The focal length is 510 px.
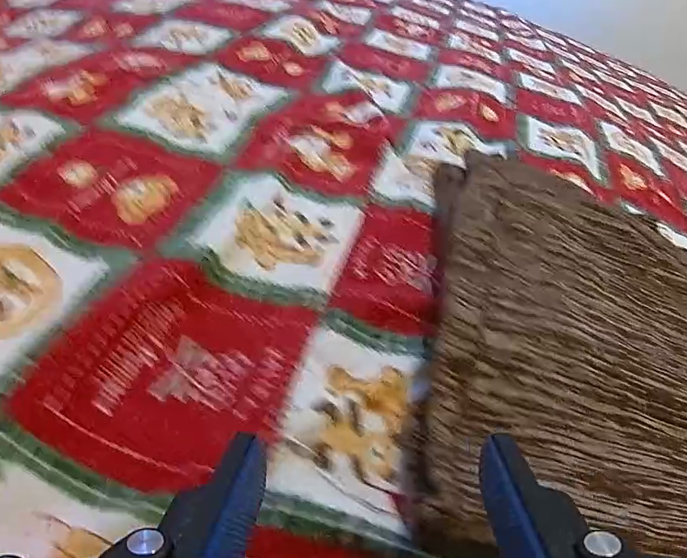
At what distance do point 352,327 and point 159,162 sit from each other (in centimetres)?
13.5

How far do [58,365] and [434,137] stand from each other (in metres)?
0.276

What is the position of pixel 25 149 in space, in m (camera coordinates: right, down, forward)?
(-0.166, -0.070, 0.220)

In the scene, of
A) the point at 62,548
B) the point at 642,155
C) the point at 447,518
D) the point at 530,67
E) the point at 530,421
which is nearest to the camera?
the point at 62,548

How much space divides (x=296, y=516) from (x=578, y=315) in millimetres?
148

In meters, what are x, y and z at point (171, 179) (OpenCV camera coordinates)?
(-0.083, -0.048, 0.232)

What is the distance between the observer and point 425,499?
134 millimetres

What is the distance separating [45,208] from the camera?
192 mm

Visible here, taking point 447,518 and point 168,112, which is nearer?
point 447,518

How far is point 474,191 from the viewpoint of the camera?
255mm

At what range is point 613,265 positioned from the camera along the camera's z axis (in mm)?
245

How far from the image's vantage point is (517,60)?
2.025 feet

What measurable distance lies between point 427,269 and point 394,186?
69mm

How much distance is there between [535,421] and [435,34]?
571mm

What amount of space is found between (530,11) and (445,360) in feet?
6.720

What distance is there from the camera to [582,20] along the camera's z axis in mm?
1720

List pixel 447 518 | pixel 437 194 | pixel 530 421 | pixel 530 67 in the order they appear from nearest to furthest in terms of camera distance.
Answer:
pixel 447 518, pixel 530 421, pixel 437 194, pixel 530 67

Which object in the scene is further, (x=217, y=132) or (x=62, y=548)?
(x=217, y=132)

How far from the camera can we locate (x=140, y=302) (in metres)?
0.169

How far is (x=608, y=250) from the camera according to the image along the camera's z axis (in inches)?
10.01

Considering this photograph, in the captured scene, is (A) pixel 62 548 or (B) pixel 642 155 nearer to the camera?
(A) pixel 62 548

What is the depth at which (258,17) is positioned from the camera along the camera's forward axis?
1.568 feet

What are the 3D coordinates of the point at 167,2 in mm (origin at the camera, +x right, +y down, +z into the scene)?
(-198, -310, 480)
